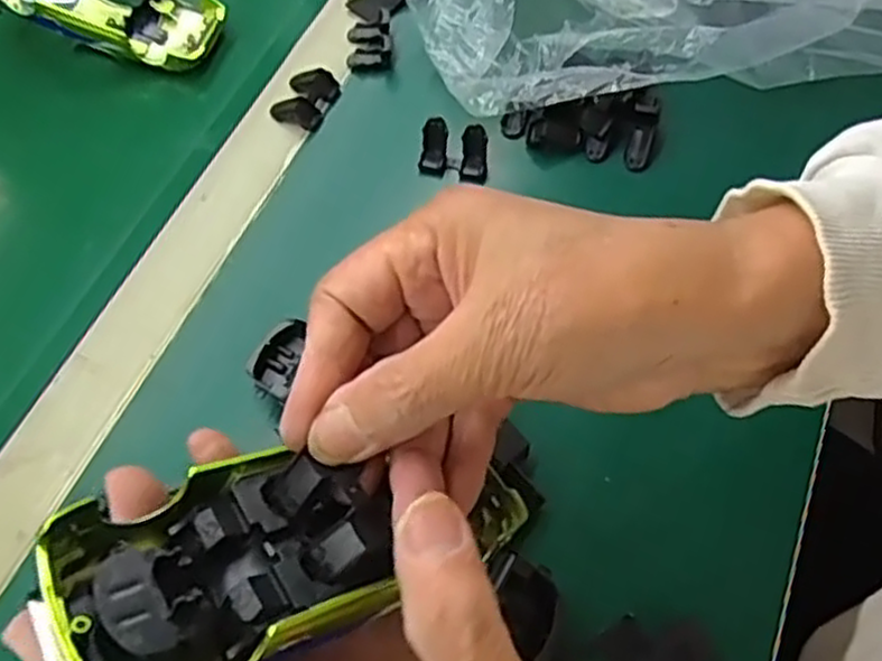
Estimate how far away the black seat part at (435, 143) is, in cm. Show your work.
Opposite edges: (437, 116), (432, 177)
Physical span ≈ 3.3 cm
Apparent span = √((437 - 432)² + (177 - 116)²) = 61 px
Focal length ≈ 800 px
Distance from the camera = focal length · physical span / apparent span = 800 · 3.3 / 61 = 43.3 cm
